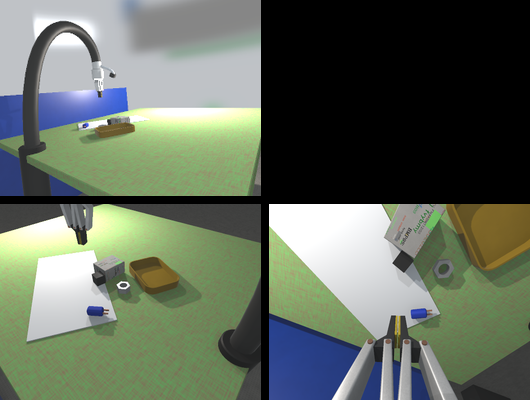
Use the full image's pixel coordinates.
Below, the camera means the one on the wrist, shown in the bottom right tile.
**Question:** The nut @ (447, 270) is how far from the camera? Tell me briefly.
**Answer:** The depth of the nut @ (447, 270) is 0.255 meters.

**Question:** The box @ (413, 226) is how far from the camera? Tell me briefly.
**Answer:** The depth of the box @ (413, 226) is 0.189 meters.

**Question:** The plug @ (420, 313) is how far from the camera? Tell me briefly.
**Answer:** The depth of the plug @ (420, 313) is 0.297 meters.

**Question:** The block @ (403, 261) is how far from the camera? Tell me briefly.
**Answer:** The depth of the block @ (403, 261) is 0.228 meters.

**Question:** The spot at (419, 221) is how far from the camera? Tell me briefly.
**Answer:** The depth of the spot at (419, 221) is 0.185 meters.

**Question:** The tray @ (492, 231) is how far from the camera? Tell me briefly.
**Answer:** The depth of the tray @ (492, 231) is 0.223 meters.

